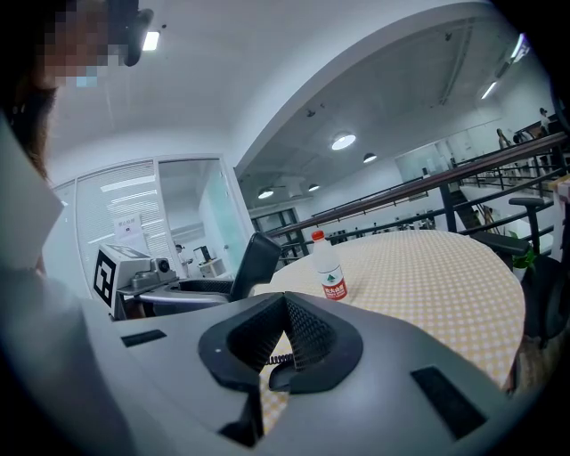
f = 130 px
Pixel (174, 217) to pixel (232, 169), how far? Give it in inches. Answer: 42.5 inches
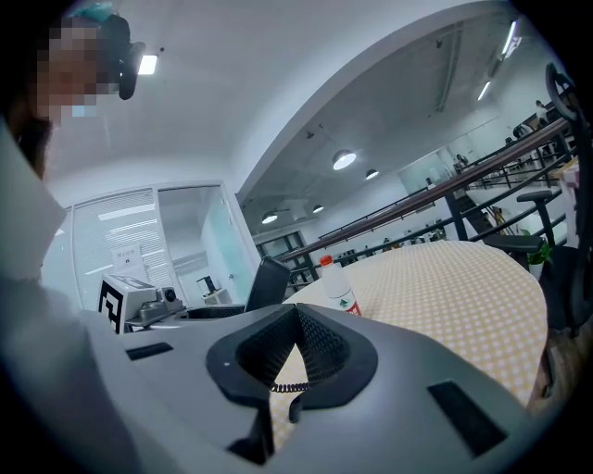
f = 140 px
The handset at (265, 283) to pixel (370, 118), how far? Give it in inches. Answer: 179.4 inches
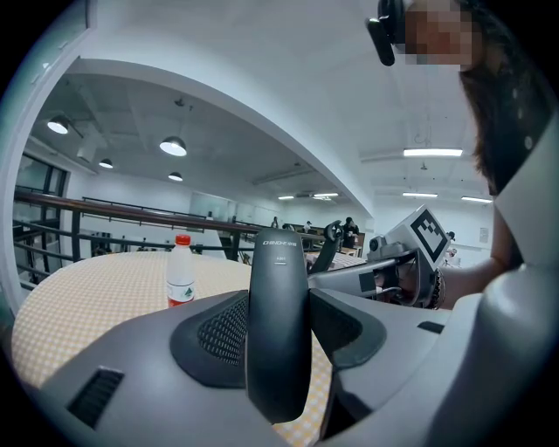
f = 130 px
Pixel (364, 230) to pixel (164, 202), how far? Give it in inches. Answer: 344.6 inches
